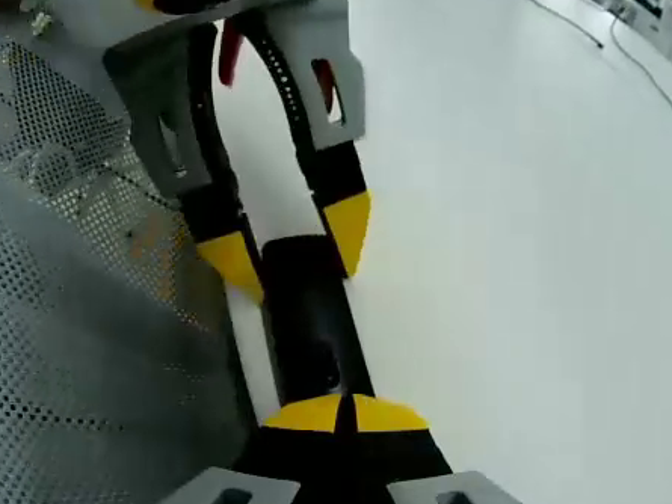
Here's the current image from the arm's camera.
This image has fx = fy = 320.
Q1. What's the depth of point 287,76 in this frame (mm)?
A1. 100 mm.

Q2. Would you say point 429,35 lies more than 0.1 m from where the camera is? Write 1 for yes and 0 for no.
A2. 1

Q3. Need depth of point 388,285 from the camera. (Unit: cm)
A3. 16.3 cm.

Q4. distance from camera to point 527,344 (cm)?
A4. 14.4 cm.

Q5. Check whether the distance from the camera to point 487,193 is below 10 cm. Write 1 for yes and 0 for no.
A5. 0

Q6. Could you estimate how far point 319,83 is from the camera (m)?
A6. 0.105 m.

